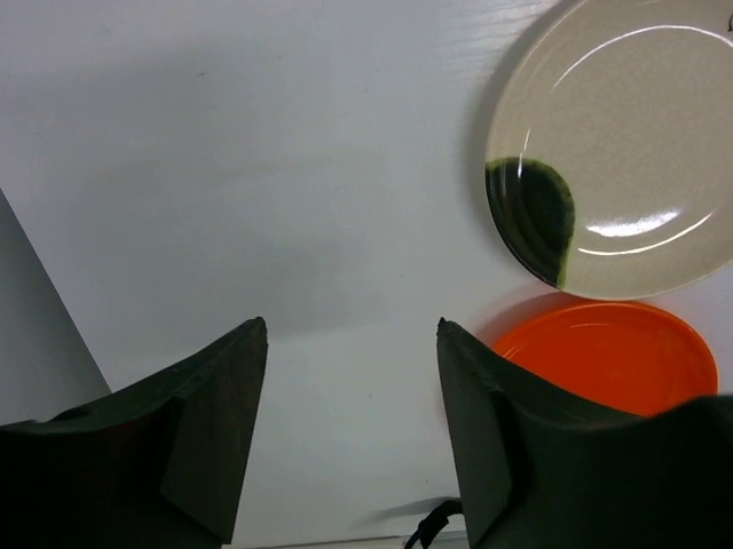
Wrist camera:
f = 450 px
Panning which way, left or right, would carry the cream plate near <609, 149> out of view before it ever reaches the centre?
Answer: left
Which side edge of the image, left or right, would the cream plate near <609, 149> reach if pushed sideways along the longest route out?
Answer: left
If the image were mistakenly rotated a full 360 degrees, which side of centre would the orange-red plate near <630, 357> land on, left or right?
Answer: right
